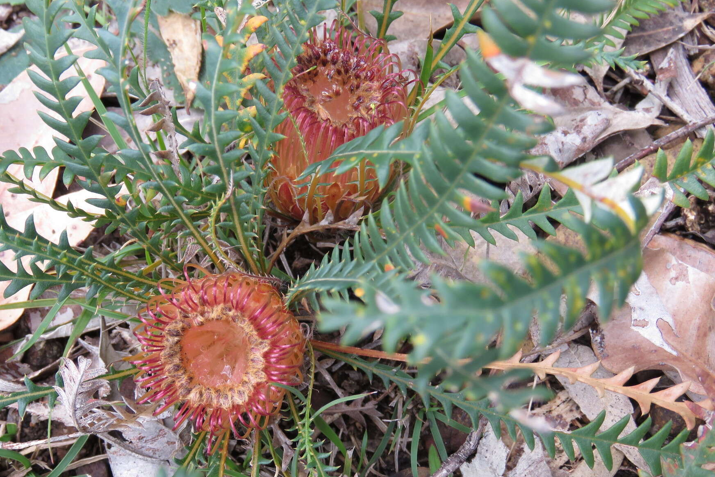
Q1. Range to the dry brown leaf at (609, 383) in metres?
A1. 0.172 m

Q2. How far does the camera sit from the papery white leaf at (84, 394) in metres?
A2. 0.183 m

Q3. Need depth of the surface at (218, 340) from the camera. (Unit: metres)
A3. 0.188 m

